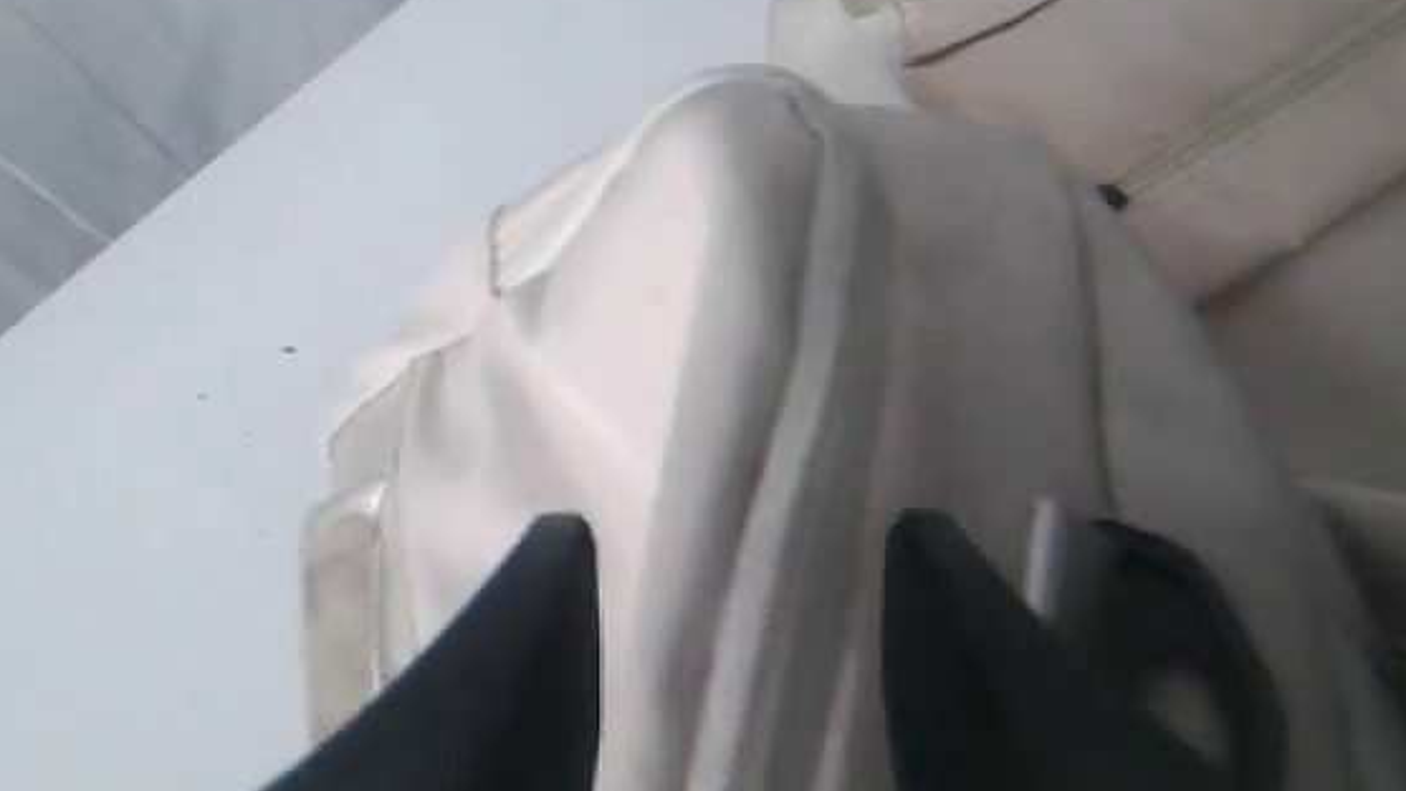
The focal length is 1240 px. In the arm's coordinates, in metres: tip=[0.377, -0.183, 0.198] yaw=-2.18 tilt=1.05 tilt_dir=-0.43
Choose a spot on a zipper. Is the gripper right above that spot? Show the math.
Zipper: pixel (1321, 72)
Going straight down, the gripper lands at: (797, 685)
Offset right in the picture ≈ 0.112 m
Offset up in the picture ≈ 0.185 m
Picture right, in the arm's axes = (cos(yaw), sin(yaw)) = (cos(-2.18), sin(-2.18)) = (-0.572, -0.820)
Picture up, in the arm's axes = (-sin(yaw), cos(yaw)) = (0.820, -0.572)
Move = offset right × picture right + offset up × picture up = 0.112 × (-0.572, -0.820) + 0.185 × (0.820, -0.572) = (0.088, -0.198) m
Goal = tip + move = (0.377, -0.183) + (0.088, -0.198) = (0.465, -0.381) m
Distance to move = √(0.088² + (-0.198)²) = 0.217 m
Lined up (within 0.02 m)? 0.217 ≥ 0.02, so no
